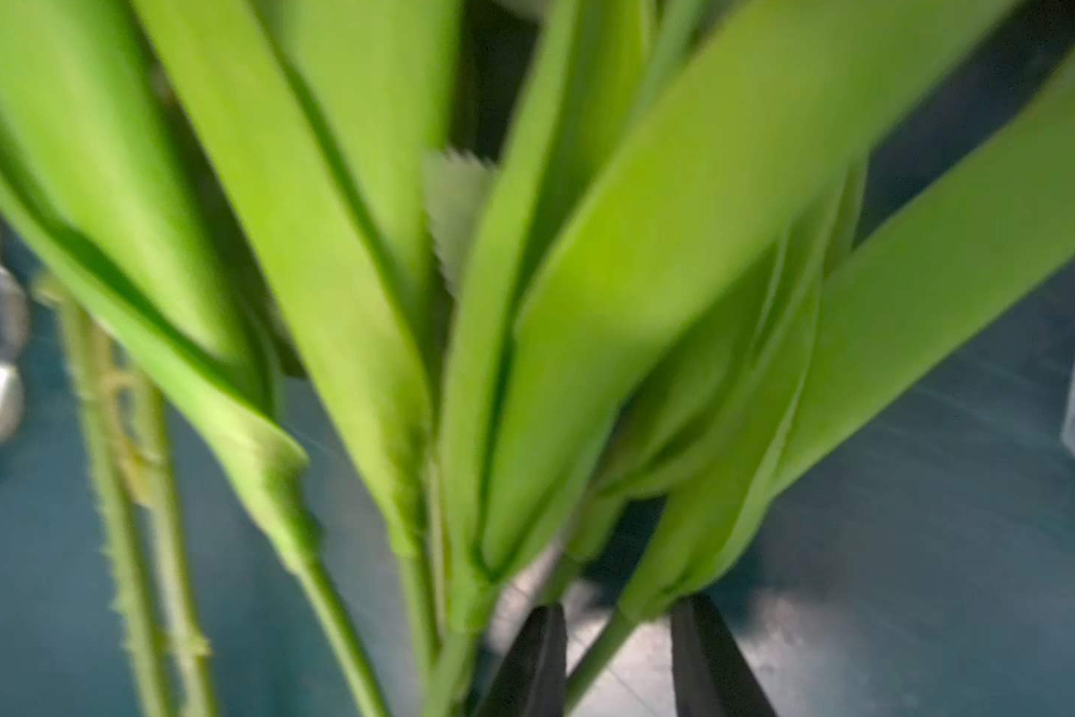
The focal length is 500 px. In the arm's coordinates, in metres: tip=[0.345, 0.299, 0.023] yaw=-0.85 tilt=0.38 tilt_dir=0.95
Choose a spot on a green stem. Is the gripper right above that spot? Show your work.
Green stem: pixel (126, 560)
Where the gripper would land: (613, 634)
Error right in the picture: about -0.113 m
Error up in the picture: about 0.005 m
Picture right, in the arm's axes = (cos(yaw), sin(yaw)) = (cos(-0.85), sin(-0.85)) = (0.660, -0.751)
Picture up, in the arm's axes = (-sin(yaw), cos(yaw)) = (0.751, 0.660)
Move = error right * picture right + error up * picture up = -0.113 * (0.660, -0.751) + 0.005 * (0.751, 0.660) = (-0.071, 0.088) m
Goal = tip + move = (0.345, 0.299) + (-0.071, 0.088) = (0.274, 0.387) m
Distance to move = sqrt((-0.071)^2 + 0.088^2) = 0.113 m
Lined up (within 0.02 m)? 0.113 >= 0.02, so no
